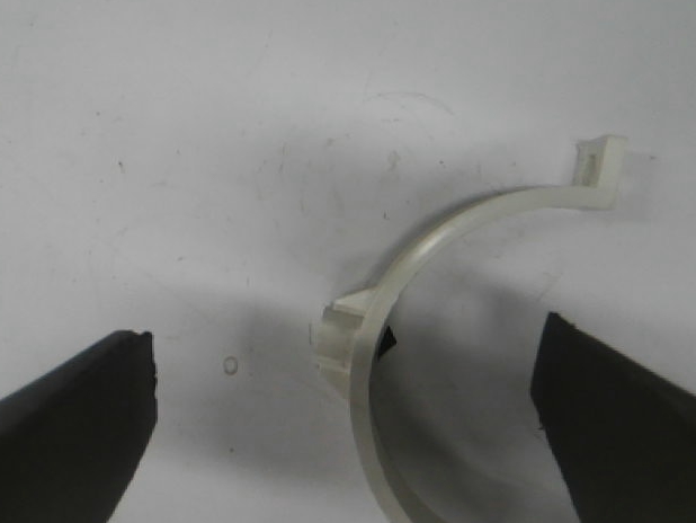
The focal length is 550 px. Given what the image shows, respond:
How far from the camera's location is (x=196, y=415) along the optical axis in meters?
0.185

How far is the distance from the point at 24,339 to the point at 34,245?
0.032 metres

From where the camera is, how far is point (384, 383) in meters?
0.183

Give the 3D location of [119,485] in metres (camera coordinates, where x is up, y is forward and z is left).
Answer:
(-0.036, 0.092, 0.037)

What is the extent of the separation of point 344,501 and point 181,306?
0.273 ft

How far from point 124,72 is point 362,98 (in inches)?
3.10

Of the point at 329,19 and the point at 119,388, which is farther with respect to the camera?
the point at 329,19

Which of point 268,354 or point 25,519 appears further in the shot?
point 268,354

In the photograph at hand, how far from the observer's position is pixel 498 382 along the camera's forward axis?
0.181 m

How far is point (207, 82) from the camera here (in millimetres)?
180

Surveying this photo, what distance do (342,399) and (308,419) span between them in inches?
0.53

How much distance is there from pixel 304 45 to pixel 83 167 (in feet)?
0.273

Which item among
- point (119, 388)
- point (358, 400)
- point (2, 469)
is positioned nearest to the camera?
point (2, 469)

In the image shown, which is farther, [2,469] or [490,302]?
[490,302]

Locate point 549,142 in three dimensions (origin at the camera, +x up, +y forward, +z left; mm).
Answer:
(38, 176, -64)

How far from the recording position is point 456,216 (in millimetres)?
177

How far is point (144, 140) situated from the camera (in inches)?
7.13

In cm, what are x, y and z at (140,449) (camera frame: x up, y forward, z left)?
(-3.3, 10.0, 3.7)

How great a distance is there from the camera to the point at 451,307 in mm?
180

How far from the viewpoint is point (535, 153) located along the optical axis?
0.579 ft

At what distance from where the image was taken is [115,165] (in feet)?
0.597

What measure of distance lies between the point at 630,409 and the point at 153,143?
0.157 m

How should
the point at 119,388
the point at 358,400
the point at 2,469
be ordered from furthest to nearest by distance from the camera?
1. the point at 358,400
2. the point at 119,388
3. the point at 2,469
